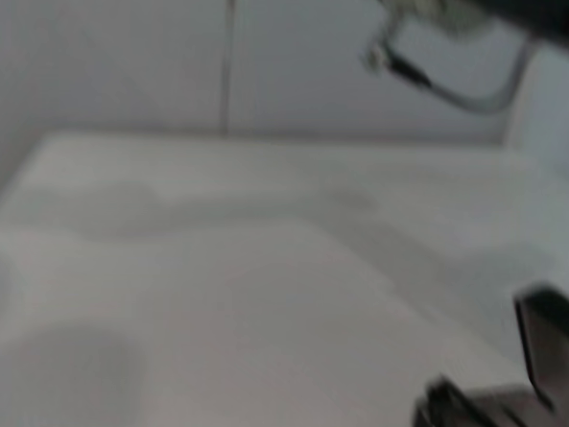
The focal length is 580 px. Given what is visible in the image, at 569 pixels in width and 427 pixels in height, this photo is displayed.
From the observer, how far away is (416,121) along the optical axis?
2.371 ft

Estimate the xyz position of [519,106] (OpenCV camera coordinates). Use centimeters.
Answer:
(31.1, -14.1, 77.2)

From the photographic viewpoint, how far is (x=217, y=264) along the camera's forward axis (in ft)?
1.512

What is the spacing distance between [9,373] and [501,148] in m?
0.689

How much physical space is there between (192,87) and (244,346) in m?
0.362

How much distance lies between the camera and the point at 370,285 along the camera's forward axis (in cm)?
46.0

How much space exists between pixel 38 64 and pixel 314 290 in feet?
1.273

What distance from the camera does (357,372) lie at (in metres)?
0.366

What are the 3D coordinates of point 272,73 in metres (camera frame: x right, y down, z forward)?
(-0.014, -0.158, 0.658)

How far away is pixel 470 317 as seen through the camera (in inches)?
17.22

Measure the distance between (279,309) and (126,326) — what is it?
0.106 metres

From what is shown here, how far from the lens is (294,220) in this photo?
54.6 cm

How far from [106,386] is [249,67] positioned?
415 mm

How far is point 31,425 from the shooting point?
0.296 meters

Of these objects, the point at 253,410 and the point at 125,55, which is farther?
the point at 125,55

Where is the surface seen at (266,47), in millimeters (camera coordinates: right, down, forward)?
(-20, -183, 643)

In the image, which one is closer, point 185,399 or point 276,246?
point 185,399

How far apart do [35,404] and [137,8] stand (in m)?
0.427

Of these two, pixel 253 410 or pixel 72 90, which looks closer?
pixel 253 410

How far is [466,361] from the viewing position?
1.271 ft

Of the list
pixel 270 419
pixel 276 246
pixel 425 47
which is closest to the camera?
pixel 270 419

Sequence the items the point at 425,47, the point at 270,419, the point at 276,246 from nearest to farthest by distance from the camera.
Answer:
the point at 270,419 → the point at 276,246 → the point at 425,47

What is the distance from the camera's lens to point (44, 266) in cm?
42.9
